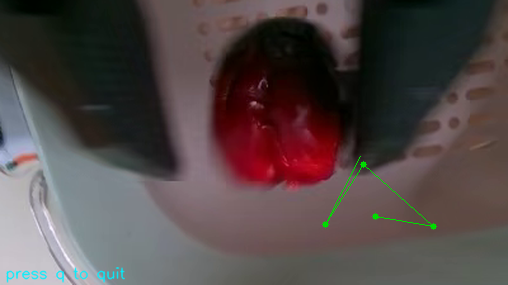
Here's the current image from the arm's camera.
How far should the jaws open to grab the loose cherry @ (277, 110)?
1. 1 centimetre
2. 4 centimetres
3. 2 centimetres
3. 2 centimetres
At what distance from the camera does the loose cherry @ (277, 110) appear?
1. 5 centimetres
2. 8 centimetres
2. 8 centimetres
